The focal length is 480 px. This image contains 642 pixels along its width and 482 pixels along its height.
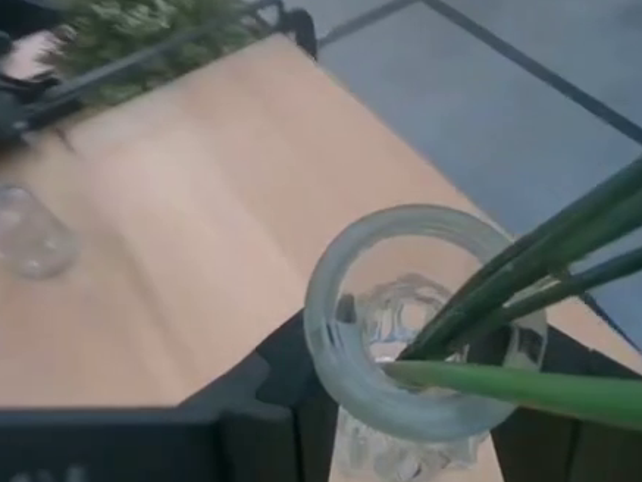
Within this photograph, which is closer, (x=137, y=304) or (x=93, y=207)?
(x=137, y=304)

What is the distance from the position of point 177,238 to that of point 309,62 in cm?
19.6

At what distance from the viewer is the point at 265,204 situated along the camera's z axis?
335mm

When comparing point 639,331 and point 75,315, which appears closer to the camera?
point 75,315

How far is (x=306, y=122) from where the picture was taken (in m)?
0.379

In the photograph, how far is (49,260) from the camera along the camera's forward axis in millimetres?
469

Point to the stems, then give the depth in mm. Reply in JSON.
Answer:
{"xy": [579, 229], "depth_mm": 58}

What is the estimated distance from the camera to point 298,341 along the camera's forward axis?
8.1cm

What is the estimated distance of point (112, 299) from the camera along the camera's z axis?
460mm

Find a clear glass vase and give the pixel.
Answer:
(423,328)

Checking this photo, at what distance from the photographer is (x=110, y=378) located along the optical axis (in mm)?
418

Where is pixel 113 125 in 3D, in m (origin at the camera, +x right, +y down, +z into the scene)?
(-0.164, -0.092, 0.385)

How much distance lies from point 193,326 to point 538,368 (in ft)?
0.795

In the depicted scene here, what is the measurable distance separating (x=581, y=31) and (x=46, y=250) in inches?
89.43

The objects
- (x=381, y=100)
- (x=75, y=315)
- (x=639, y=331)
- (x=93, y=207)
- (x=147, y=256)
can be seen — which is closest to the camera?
(x=147, y=256)

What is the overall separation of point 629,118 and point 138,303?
1.876 meters

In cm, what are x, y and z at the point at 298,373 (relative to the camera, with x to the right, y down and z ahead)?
(-0.3, 2.0, 7.3)

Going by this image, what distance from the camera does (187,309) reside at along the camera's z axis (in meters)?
0.291

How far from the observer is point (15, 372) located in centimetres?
42.6
